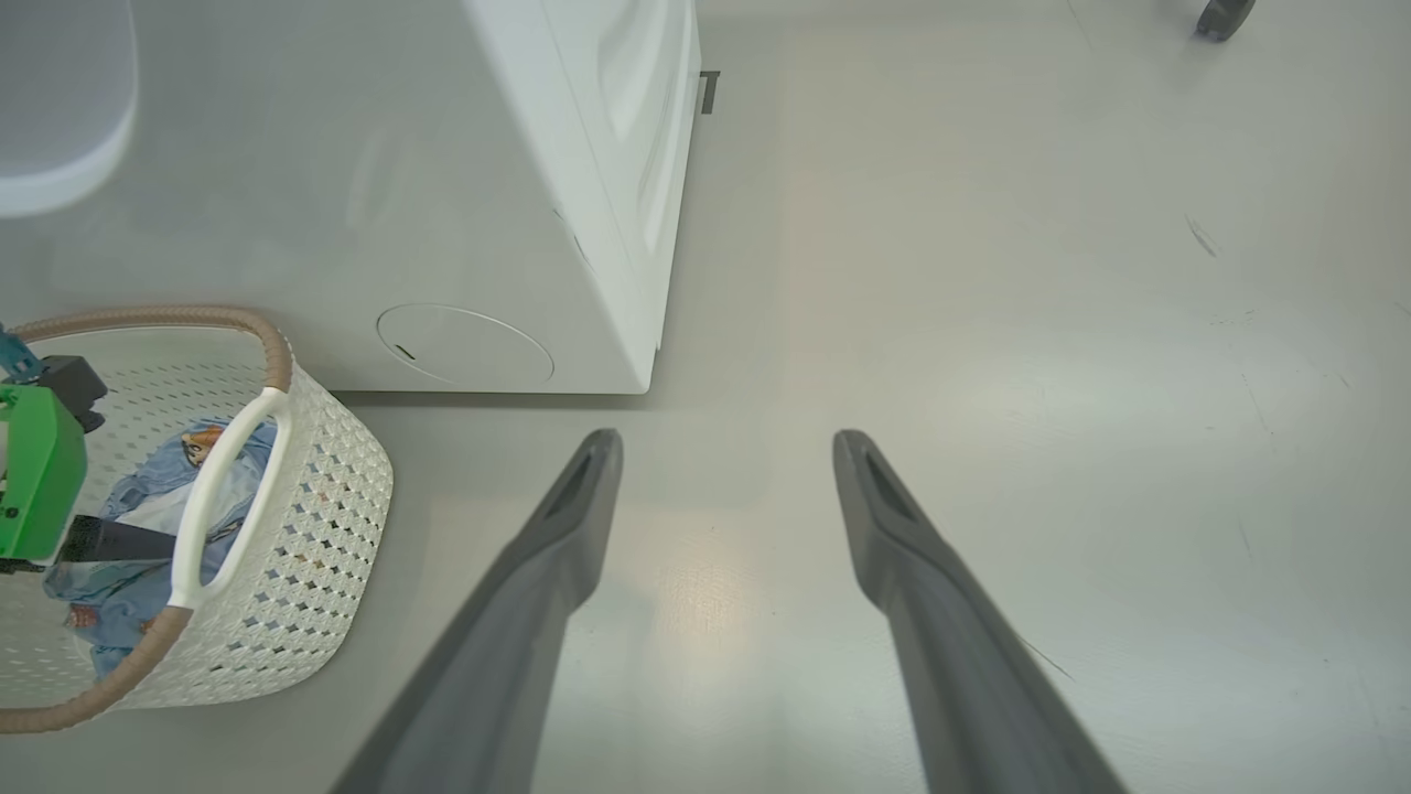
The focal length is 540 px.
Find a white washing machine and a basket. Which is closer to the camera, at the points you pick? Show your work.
White washing machine: pixel (379, 169), depth ≈ 21.9 cm
Basket: pixel (193, 362), depth ≈ 35.5 cm
Compare the depths: 21.9 < 35.5
Closer to the camera: white washing machine
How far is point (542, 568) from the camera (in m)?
0.072
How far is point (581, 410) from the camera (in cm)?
42.2
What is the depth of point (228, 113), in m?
0.196
